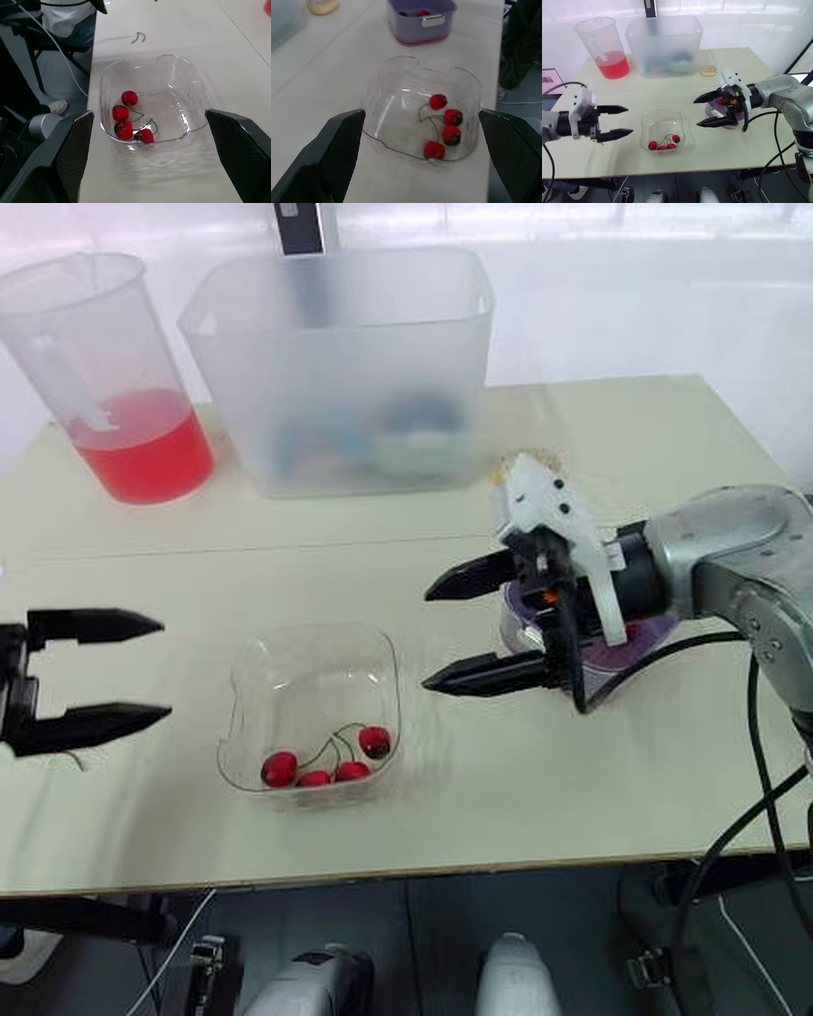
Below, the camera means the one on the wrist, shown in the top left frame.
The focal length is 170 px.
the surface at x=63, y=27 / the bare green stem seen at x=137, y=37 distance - 64.1 centimetres.
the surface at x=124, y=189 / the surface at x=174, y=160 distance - 8.6 centimetres.
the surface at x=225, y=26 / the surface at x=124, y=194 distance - 48.1 centimetres.
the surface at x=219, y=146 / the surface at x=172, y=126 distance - 20.0 centimetres.
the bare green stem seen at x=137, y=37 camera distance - 45.0 centimetres.
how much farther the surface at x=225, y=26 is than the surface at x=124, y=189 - 21.6 centimetres.
